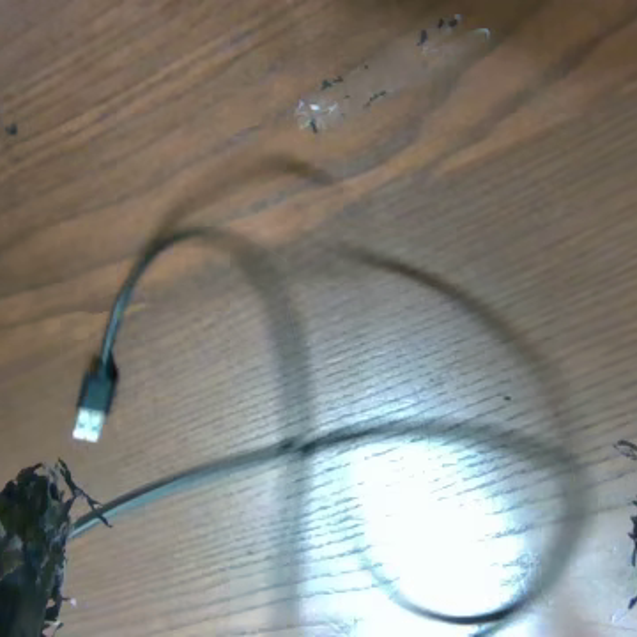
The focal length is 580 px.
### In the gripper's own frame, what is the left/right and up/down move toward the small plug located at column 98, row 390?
Shift 0.12 m to the left and 0.08 m down.

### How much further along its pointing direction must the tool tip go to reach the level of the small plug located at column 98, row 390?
0.16 m in the pointing direction.

